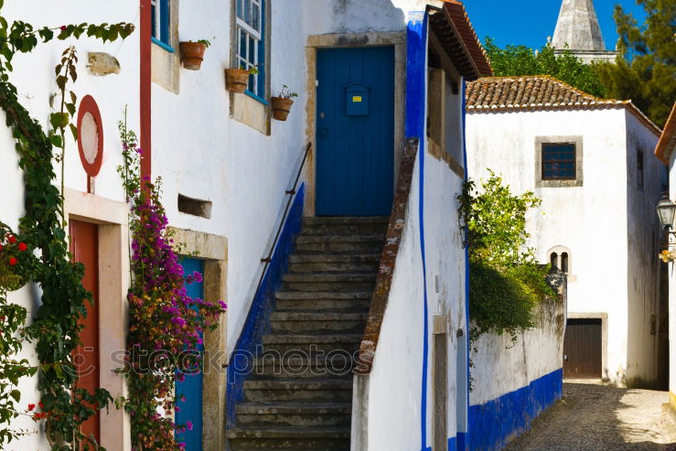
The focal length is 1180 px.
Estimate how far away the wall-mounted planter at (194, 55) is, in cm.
953.1
